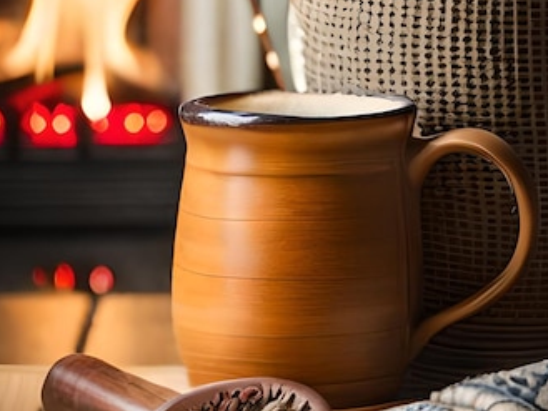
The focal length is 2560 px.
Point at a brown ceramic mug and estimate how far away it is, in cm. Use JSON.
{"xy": [315, 240], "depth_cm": 89.0}
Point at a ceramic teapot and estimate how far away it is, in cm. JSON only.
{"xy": [485, 49], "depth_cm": 93.7}
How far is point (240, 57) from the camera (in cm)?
137.8
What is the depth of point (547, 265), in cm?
94.1
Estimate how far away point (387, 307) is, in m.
0.899
